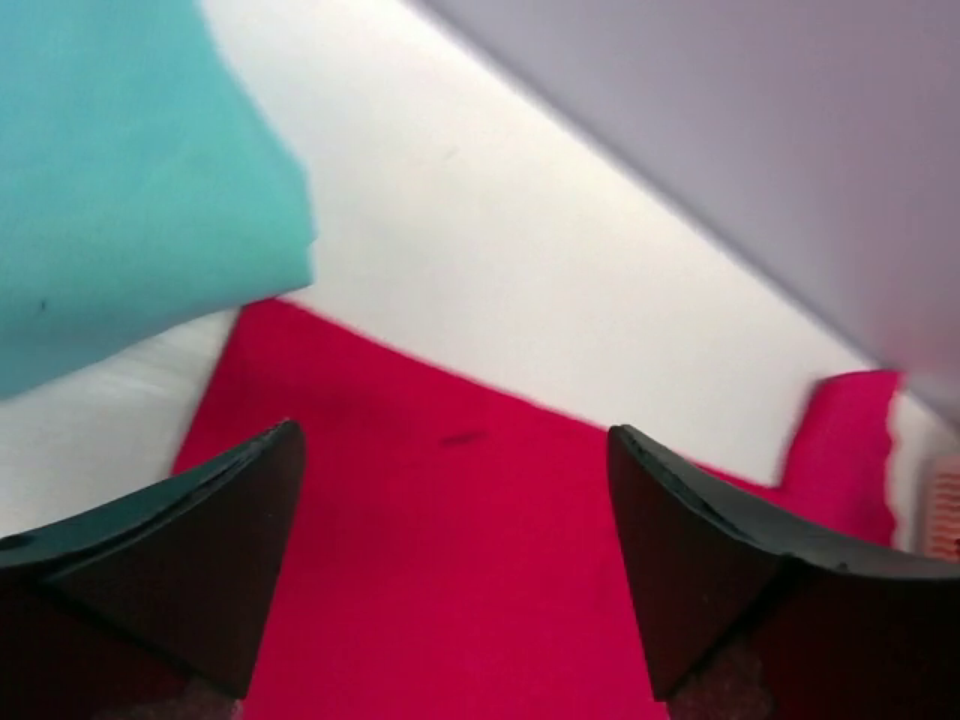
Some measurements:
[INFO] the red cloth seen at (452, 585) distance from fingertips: 15 cm
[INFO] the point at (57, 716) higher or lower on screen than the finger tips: lower
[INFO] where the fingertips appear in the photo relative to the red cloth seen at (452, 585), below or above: above
